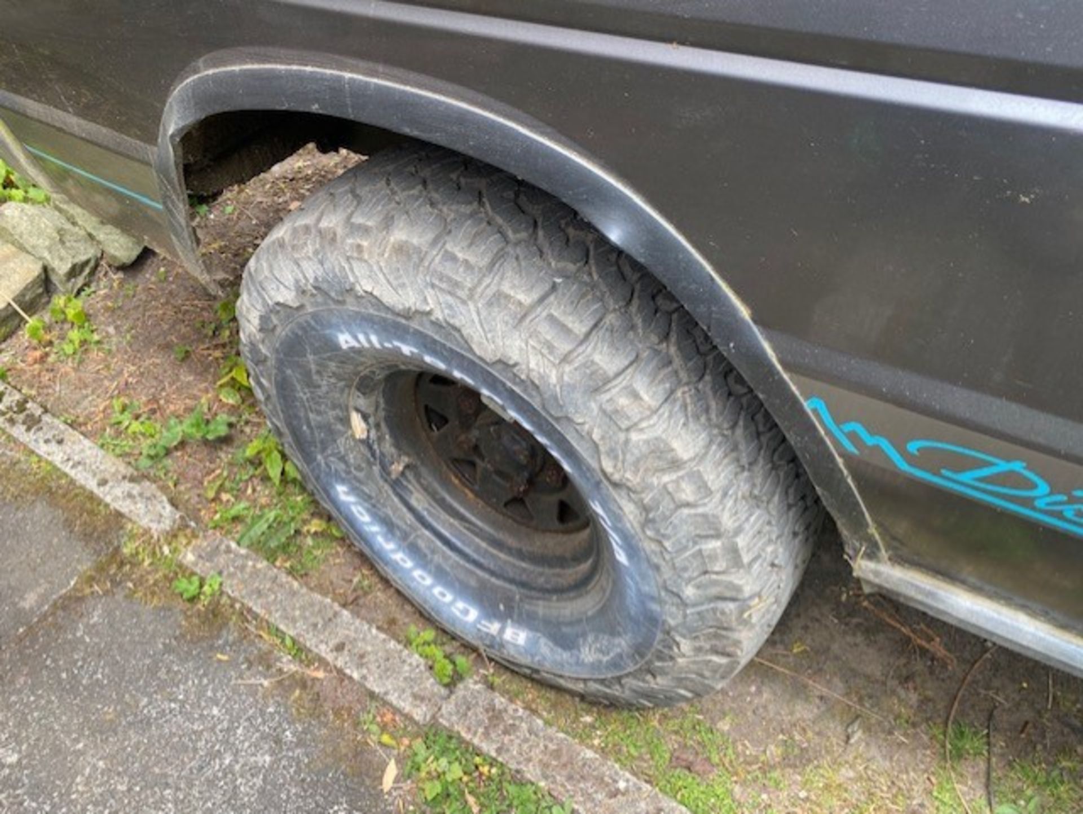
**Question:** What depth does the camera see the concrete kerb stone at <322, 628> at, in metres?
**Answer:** Estimated at 2.040 m.

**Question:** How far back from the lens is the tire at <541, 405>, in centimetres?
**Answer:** 159.8 cm.

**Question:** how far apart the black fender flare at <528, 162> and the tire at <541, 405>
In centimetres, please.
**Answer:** They're about 28.6 cm apart.

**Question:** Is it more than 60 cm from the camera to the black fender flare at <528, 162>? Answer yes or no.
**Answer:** yes

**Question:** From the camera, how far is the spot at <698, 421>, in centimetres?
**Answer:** 158.1 cm, roughly.

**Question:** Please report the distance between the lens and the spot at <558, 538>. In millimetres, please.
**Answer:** 1956 mm or so.

